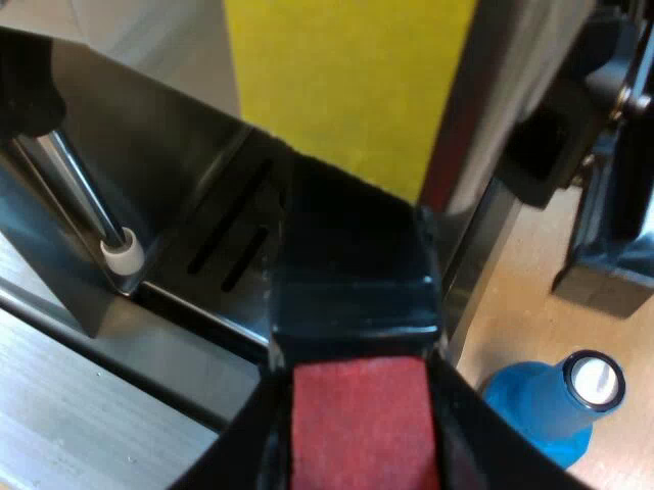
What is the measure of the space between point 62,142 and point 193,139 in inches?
3.42

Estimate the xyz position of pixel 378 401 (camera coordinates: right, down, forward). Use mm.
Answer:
(6, 20, 86)

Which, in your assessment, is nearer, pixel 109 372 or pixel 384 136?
pixel 384 136

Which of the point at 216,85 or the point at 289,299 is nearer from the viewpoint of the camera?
the point at 216,85

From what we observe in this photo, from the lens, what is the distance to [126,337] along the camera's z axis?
24.5 cm

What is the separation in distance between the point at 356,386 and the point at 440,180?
0.036 meters

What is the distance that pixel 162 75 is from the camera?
0.069 meters

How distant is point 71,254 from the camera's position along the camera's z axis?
0.687 feet

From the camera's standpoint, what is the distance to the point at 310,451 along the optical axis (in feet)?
0.276

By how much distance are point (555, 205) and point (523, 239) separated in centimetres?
3.1

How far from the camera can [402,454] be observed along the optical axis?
84 mm

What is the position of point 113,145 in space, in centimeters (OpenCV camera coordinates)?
(-7.2, -3.7, 20.2)

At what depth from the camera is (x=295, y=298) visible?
0.090 m

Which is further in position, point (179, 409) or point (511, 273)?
point (511, 273)

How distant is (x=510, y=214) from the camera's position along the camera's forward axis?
0.291 m

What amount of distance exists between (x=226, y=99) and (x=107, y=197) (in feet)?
0.520

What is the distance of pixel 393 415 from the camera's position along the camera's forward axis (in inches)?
3.38
